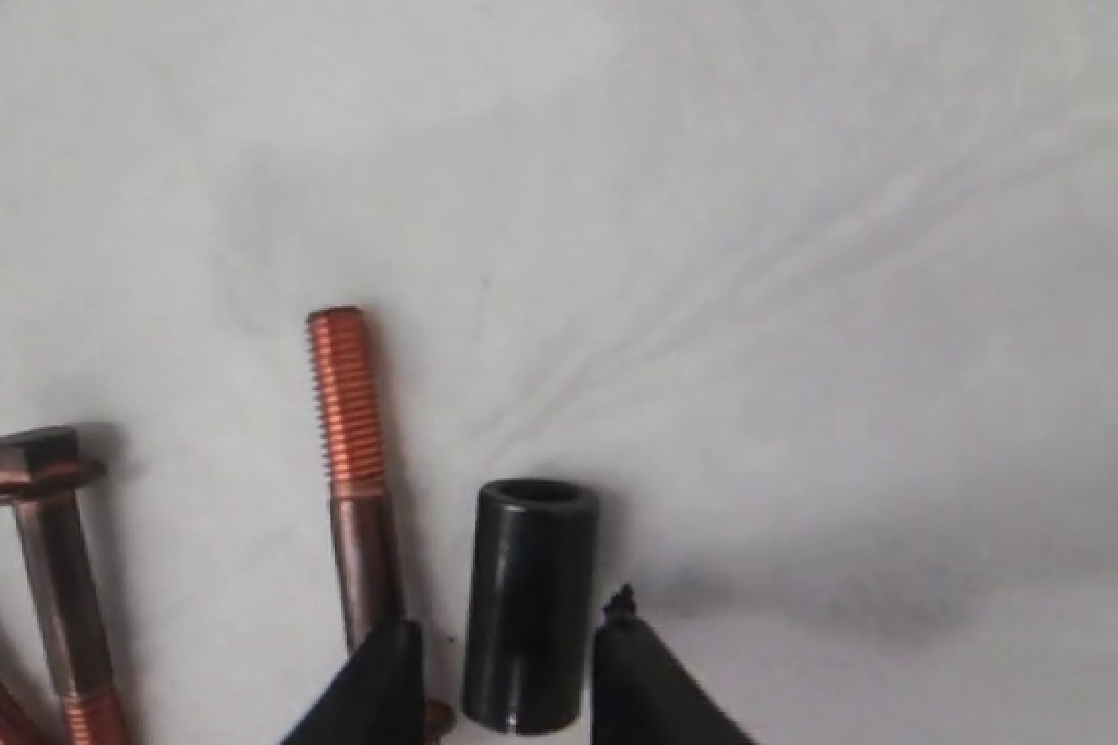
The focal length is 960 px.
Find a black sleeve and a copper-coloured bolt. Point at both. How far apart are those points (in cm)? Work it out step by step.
Black sleeve: at (530, 587), depth ≈ 13.7 cm
Copper-coloured bolt: at (354, 471), depth ≈ 14.9 cm
Offset across the image ≈ 3.1 cm
Depth offset = 14.9 - 13.7 = 1.2 cm
Straight-line distance = sqrt(offset across the image^2 + depth offset^2) = sqrt(3.1^2 + 1.2^2) = 3.3 cm
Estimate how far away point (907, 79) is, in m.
0.133
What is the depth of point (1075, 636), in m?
0.132
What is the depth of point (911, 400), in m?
0.136
